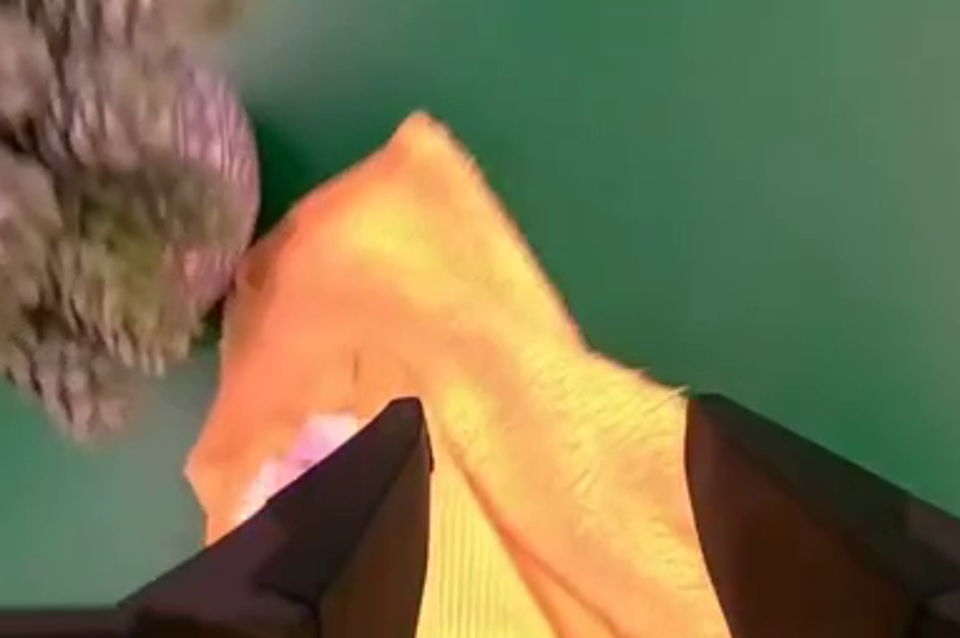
### Q: in the gripper frame, how should the end effector translate to align with the towel @ <503, 536> in cm?
left: 0.4 centimetres / down: 5.3 centimetres

### How far is the towel @ <503, 536> beyond where the jaws currently end, along the gripper axis in cm?
5.3 centimetres

